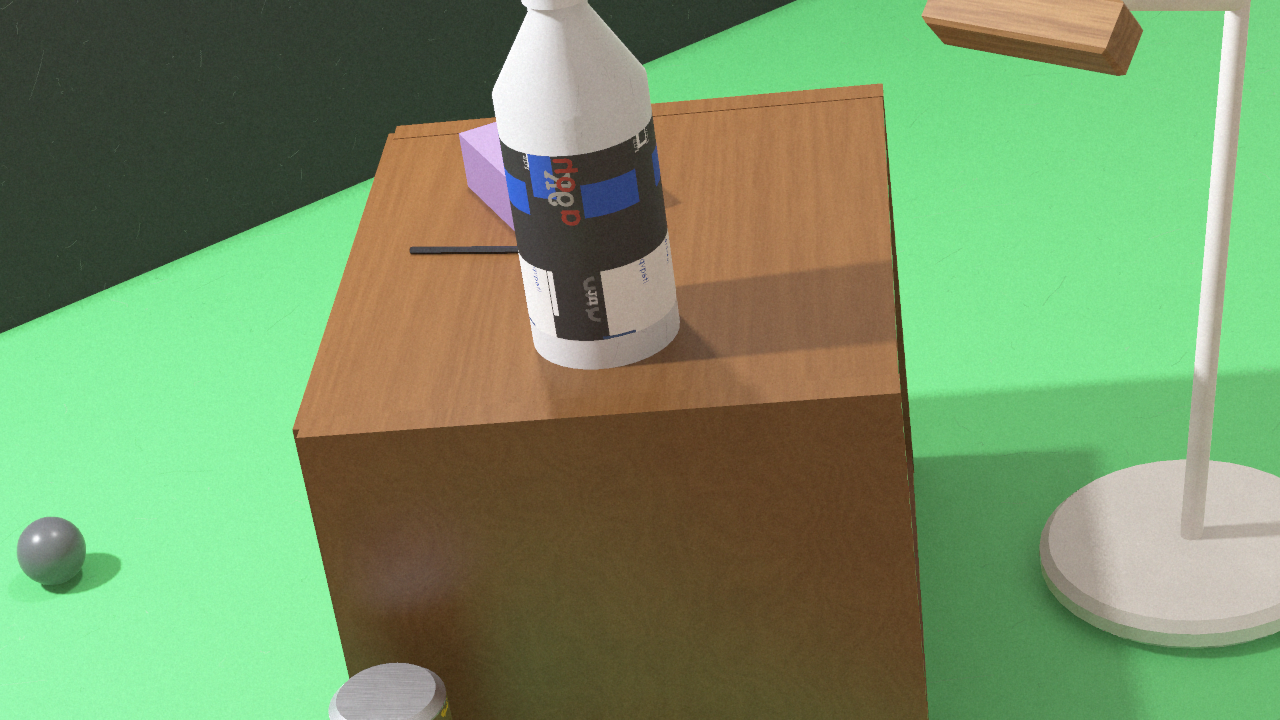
**need distance the ball at <51, 550> to the surface at <707, 202>
Tell me briefly.**
Around 46 centimetres.

**How far is the ball at <51, 550> from where the picture was taken? Tell me briefly.**
Close to 145 centimetres.

**Camera distance of the surface at <639, 347>? Tell me briefly.**
Its depth is about 114 centimetres.

**Please tell me the depth of the surface at <662, 676> as seen from the camera. Tell me briefly.**
Somewhere near 117 centimetres.

**In this picture, how far from the camera is the surface at <228, 510>? Tell me briefly.**
Roughly 152 centimetres from the viewpoint.

**The surface at <150, 511> is how far from the camera? Tell me briefly.**
That's 153 centimetres.

**How far is the surface at <266, 625> from me, looking through this camera? Tell me briefly.**
142 centimetres, roughly.

**Tell me if the surface at <707, 202> is beyond 250 centimetres from the camera. (Y/N)**
N

